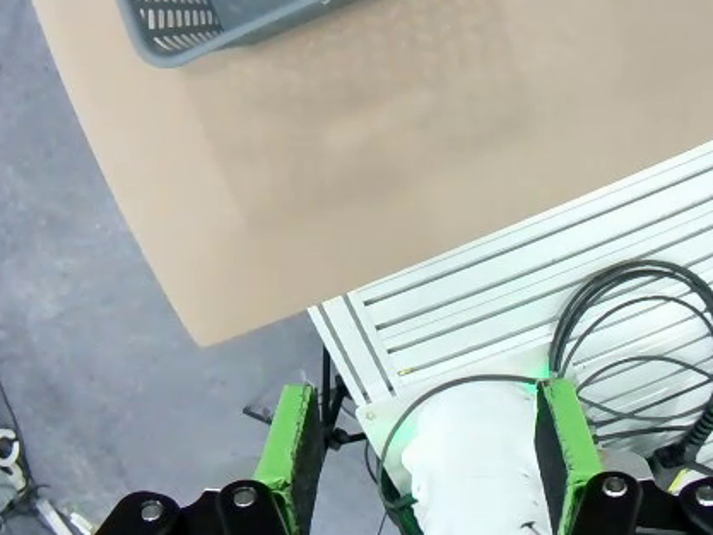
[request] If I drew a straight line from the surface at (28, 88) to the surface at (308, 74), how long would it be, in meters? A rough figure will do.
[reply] about 1.30 meters
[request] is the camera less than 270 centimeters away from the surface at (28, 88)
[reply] yes
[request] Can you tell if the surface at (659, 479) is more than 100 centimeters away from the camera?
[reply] no
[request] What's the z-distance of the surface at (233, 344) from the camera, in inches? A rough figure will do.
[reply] about 61 inches
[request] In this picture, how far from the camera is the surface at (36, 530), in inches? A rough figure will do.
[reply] about 76 inches
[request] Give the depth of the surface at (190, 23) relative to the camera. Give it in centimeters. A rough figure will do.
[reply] about 38 centimeters
